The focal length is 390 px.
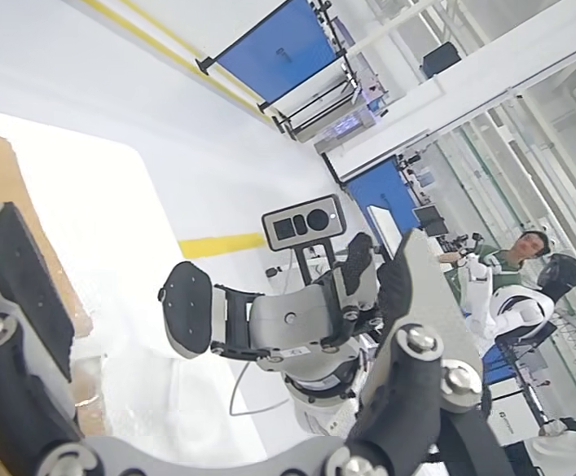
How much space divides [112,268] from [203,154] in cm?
217.4

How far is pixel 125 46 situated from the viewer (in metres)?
2.113

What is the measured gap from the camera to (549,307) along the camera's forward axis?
2.378 metres

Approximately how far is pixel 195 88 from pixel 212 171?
2.747ft

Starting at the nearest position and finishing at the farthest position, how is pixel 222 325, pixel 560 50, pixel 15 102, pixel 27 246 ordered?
pixel 27 246 → pixel 222 325 → pixel 15 102 → pixel 560 50

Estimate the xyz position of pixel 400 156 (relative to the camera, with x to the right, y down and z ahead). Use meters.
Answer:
(1.638, -1.209, 6.091)

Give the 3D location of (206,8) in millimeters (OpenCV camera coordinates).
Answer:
(-560, -1632, 2603)

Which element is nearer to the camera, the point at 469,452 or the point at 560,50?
the point at 469,452

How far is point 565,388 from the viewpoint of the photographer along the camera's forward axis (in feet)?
22.620

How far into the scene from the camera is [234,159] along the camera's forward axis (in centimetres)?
298.8

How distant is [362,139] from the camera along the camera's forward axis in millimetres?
5777

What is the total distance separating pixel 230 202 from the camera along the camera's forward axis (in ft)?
8.335

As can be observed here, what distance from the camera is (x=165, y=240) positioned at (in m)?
0.566

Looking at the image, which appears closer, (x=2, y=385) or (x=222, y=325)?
(x=2, y=385)

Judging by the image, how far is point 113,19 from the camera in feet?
6.973

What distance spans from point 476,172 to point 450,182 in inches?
15.96

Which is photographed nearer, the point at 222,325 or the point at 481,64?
the point at 222,325

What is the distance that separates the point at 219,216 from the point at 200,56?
1595mm

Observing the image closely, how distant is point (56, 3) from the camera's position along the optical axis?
164.2 centimetres

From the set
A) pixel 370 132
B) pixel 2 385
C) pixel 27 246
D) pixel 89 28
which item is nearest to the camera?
pixel 2 385

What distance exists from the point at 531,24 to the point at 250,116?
3.592 m

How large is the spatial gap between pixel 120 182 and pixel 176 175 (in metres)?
1.601

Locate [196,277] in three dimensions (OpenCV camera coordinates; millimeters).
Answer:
(-60, 27, 257)
